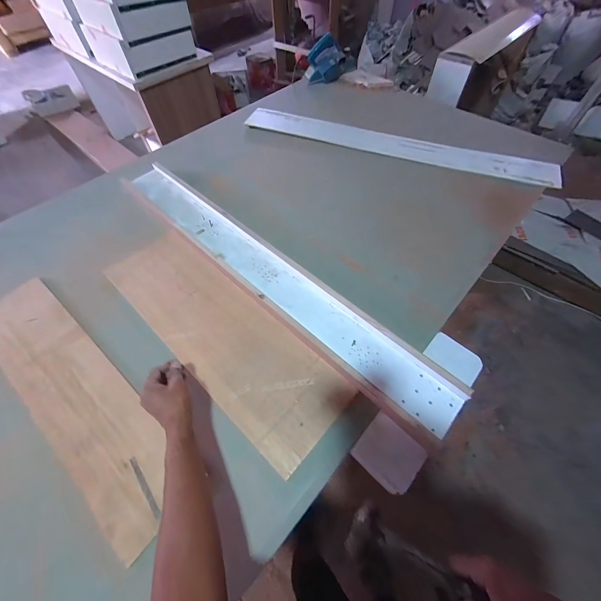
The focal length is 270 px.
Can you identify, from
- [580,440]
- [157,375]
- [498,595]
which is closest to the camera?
[498,595]

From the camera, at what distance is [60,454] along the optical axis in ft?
1.774

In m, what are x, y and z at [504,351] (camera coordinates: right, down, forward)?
(1.176, 0.294, 1.571)

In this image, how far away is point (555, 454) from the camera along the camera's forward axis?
1270 millimetres

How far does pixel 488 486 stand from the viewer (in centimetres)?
125.8

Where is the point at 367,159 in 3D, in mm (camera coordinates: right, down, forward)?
(261, -554, 1072)

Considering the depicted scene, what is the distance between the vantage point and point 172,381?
0.494 m

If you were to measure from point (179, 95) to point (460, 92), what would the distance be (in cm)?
184.1

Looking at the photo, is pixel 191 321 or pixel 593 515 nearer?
pixel 191 321

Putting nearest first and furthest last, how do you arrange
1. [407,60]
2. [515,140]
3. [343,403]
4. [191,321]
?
[343,403] → [191,321] → [515,140] → [407,60]

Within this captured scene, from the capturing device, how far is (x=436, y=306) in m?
0.735

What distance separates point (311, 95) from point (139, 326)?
1.510 metres

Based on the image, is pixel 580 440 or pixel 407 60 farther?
pixel 407 60

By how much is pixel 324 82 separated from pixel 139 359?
63.33 inches

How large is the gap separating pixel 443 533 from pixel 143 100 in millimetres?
2970

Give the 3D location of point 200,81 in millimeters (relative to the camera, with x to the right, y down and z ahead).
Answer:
(-747, -1640, 2041)

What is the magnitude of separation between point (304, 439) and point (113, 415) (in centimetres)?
40.9

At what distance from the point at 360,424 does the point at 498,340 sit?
146.5 cm

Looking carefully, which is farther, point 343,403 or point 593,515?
point 593,515

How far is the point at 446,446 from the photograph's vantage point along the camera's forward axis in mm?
1330

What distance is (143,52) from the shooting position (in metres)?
1.718

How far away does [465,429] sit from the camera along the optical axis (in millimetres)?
1319

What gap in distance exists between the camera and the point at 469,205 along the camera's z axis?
0.862 metres
